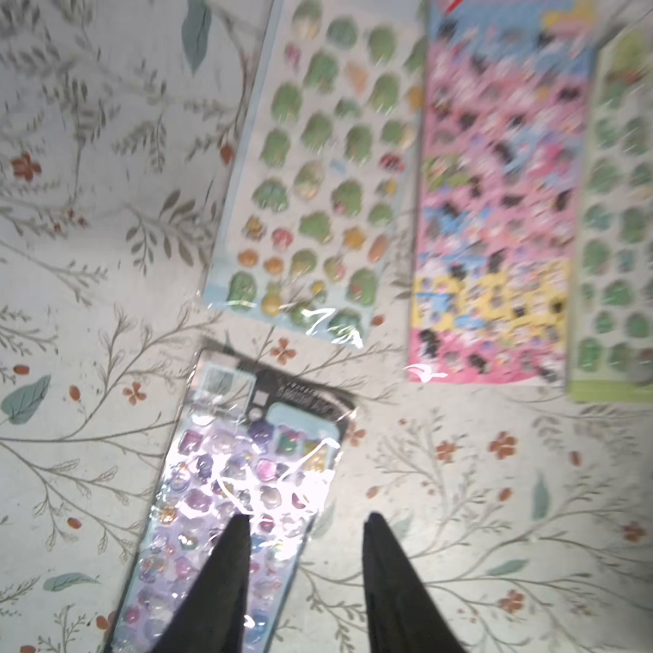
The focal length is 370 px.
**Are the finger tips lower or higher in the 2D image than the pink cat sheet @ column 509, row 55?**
lower

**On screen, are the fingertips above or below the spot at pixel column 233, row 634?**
above

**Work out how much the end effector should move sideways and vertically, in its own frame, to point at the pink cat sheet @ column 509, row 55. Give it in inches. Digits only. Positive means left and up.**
[-4.5, 4.8]

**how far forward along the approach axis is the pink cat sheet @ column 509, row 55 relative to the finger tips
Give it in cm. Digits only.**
18.4

